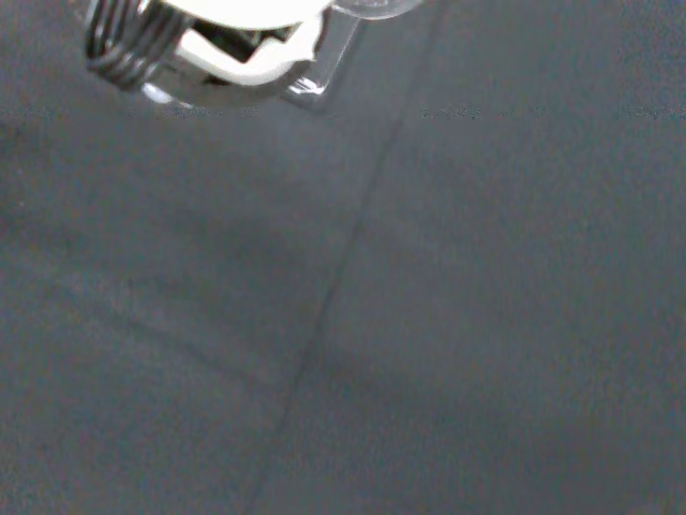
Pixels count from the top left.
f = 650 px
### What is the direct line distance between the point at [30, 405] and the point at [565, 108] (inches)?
14.3 inches.

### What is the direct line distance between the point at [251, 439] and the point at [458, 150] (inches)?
8.2 inches.

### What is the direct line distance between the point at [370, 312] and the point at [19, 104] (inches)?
7.7 inches.

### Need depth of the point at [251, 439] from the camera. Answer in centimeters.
30.1 centimeters.

